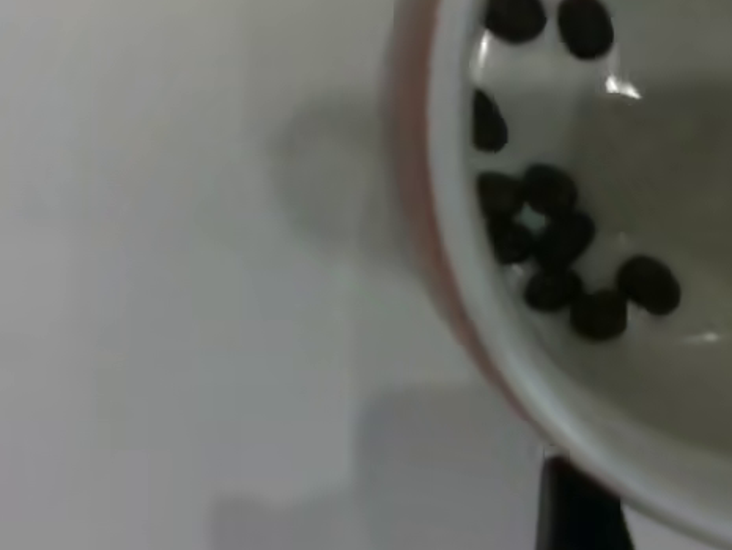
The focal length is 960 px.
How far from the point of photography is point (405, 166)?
184mm

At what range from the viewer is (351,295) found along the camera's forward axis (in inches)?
7.32

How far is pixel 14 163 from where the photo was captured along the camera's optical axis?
7.71 inches

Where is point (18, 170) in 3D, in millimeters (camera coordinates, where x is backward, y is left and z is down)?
(-196, 69, -20)

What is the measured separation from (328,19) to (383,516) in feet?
0.315

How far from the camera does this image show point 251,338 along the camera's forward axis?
0.189m

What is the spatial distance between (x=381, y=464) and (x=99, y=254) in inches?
2.75

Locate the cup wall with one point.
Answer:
[551,391]

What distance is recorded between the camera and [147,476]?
0.195m

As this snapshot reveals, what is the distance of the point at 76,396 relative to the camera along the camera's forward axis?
7.82 inches

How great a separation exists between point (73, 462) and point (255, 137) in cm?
7.7

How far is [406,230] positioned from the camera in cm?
18.5

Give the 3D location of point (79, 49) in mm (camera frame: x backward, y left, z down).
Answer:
(-192, 55, -43)

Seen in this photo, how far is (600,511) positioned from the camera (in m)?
0.107

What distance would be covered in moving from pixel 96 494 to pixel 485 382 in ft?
0.270
